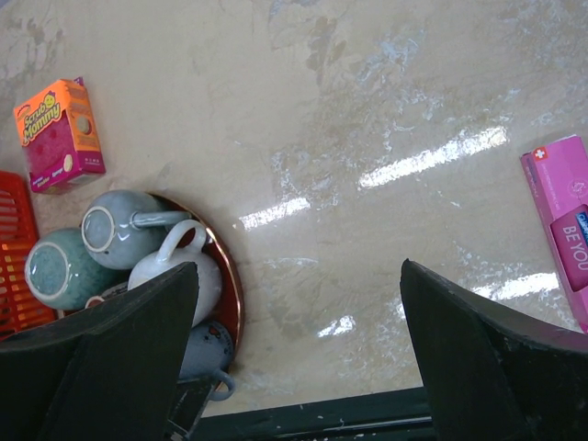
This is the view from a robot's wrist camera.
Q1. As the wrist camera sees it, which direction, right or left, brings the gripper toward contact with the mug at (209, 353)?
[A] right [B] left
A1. B

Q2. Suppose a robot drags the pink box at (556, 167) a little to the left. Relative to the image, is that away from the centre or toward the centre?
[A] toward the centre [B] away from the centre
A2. A

